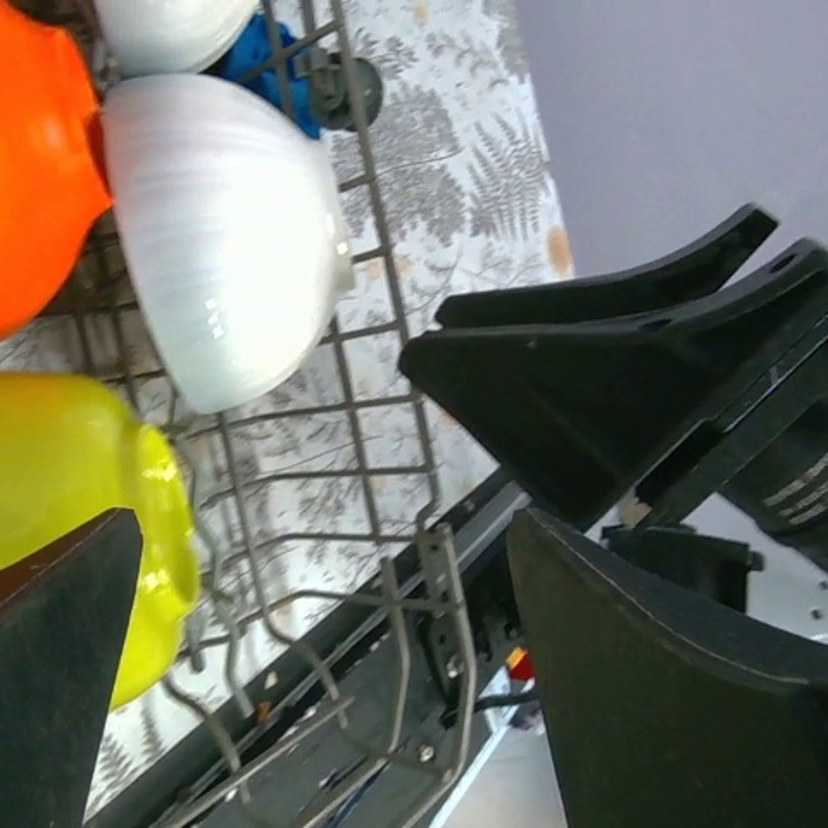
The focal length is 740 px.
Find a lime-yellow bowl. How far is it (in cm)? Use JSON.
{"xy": [21, 452], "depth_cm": 17.9}
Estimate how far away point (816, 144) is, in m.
0.569
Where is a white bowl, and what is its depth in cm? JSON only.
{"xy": [230, 219], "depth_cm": 21.9}
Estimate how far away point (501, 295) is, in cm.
28.8
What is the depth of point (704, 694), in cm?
7.2
